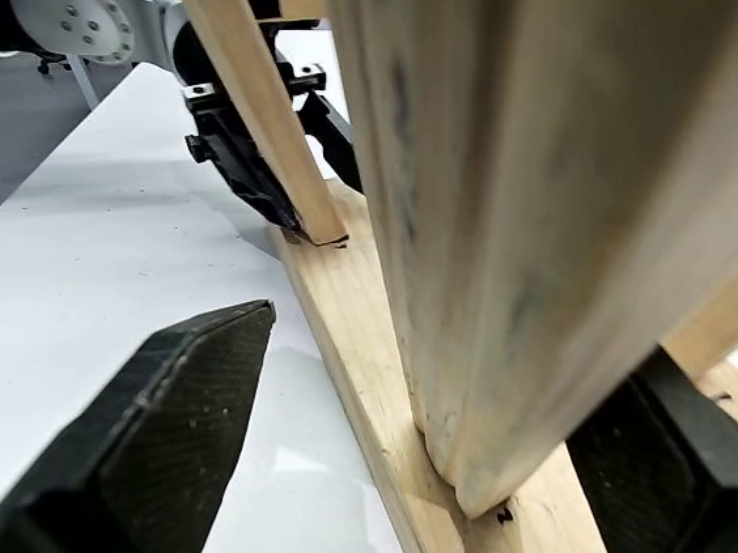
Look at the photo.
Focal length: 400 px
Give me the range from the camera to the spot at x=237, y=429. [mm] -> 83
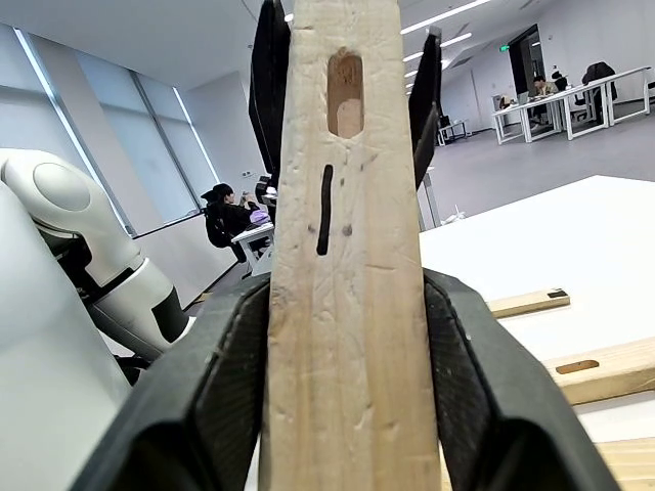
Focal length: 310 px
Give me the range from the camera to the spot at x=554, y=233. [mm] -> 527
